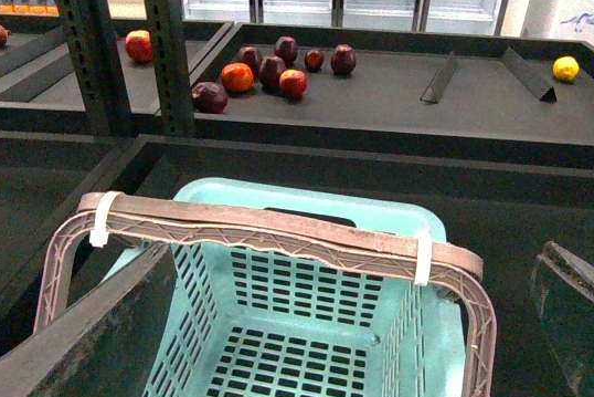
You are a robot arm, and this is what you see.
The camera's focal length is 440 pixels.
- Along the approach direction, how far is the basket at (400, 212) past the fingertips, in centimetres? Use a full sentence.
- The approach depth from the fingertips to the basket at (400, 212) is about 31.6 cm.
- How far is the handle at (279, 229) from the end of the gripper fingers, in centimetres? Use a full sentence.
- The handle at (279, 229) sits 17.4 cm from the gripper's fingertips.
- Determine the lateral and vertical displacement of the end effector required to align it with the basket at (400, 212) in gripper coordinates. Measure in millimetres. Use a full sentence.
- The in-plane displacement from the gripper axis to the basket at (400, 212) amounts to 90 mm right and 222 mm down.
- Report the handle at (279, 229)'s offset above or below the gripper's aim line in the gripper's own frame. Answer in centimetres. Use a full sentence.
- The up/down offset of the handle at (279, 229) from the tool axis, in the gripper's own frame, is 10.3 cm down.
